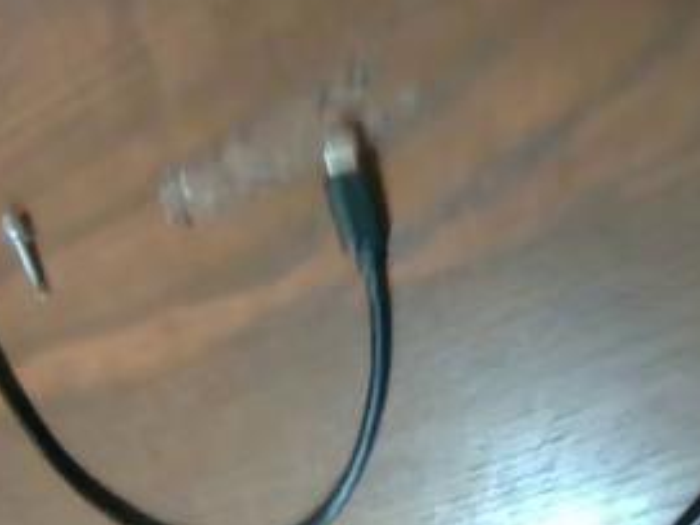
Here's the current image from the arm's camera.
* **depth reading for the point at x=564, y=268:** 0.206 metres
* **camera range to the point at x=428, y=153:** 0.216 metres
* **the point at x=634, y=6 depth (from camera):** 0.190 metres
* **more distant of the point at x=590, y=405 / the point at x=109, y=317:** the point at x=109, y=317
* **the point at x=647, y=117 camera distance:** 0.193 metres
